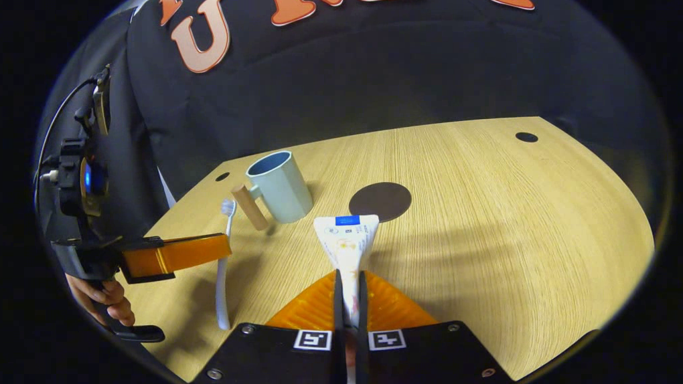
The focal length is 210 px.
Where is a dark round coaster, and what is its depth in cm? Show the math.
Pixel: (380, 201)
Edges: (349, 202), (410, 202)
Size in the image = 410 - 349 = 61 px
Real size ≈ 8.7 cm
Depth = focal length * real size / size in the image = 210 * 8.7 / 61 = 30.0 cm
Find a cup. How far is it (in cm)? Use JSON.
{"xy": [278, 186], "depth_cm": 27.0}
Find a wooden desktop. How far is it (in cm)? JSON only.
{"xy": [486, 229], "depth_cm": 20.2}
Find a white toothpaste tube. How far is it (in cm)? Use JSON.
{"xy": [347, 239], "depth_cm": 14.3}
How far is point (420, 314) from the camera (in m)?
0.084
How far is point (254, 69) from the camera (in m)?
0.427
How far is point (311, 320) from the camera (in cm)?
8.2
